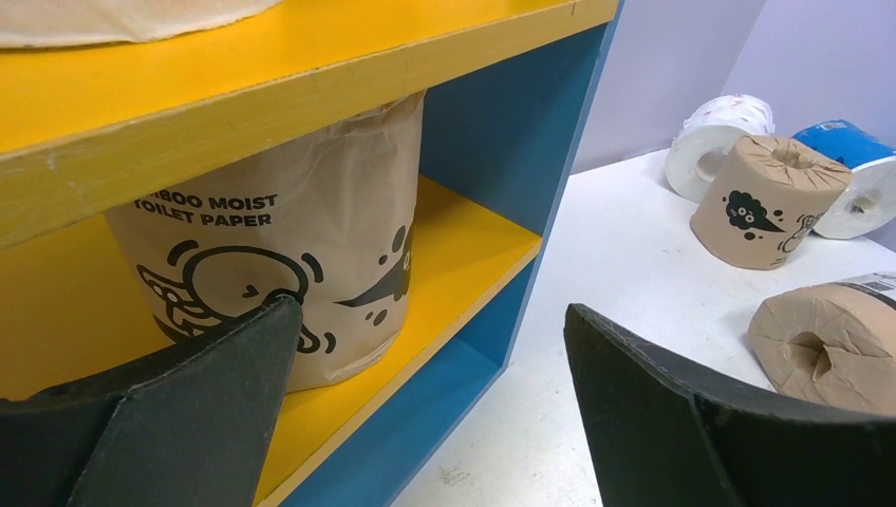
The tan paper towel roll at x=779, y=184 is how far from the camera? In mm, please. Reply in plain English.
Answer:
Along the camera's viewing axis, the tan paper towel roll at x=779, y=184 is 430 millimetres out.
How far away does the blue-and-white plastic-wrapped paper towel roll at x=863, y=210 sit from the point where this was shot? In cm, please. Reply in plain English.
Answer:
Along the camera's viewing axis, the blue-and-white plastic-wrapped paper towel roll at x=863, y=210 is 53.1 centimetres out.
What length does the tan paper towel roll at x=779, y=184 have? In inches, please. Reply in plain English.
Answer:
From one end to the other, the tan paper towel roll at x=779, y=184 is roughly 5.5 inches.
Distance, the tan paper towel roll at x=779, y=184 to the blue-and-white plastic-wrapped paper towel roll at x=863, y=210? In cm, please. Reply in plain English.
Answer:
The direct distance between the tan paper towel roll at x=779, y=184 and the blue-and-white plastic-wrapped paper towel roll at x=863, y=210 works out to 20.2 centimetres.
